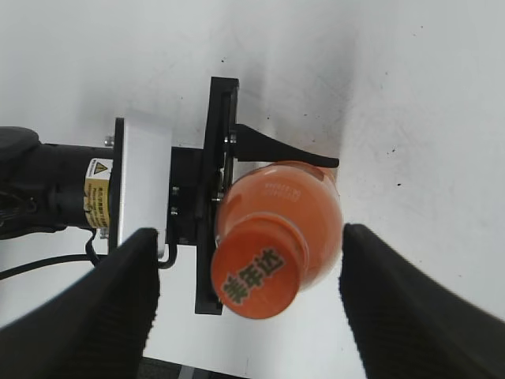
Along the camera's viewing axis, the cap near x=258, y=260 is 123 mm out.
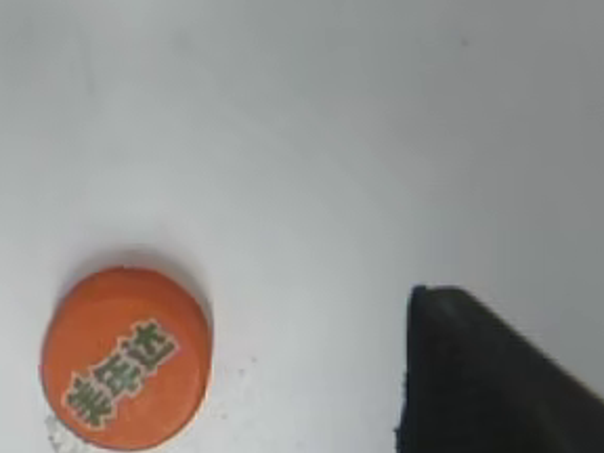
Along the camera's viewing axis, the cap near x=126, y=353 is 170 mm out.
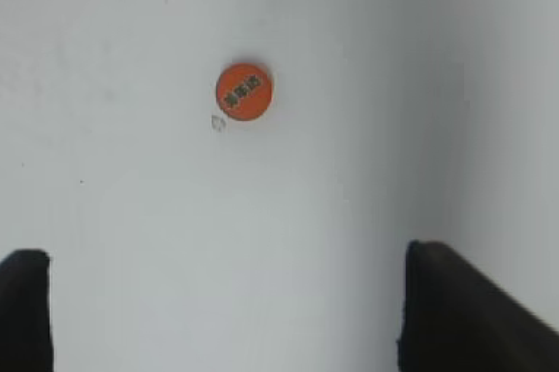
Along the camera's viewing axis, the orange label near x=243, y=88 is 363 mm out.
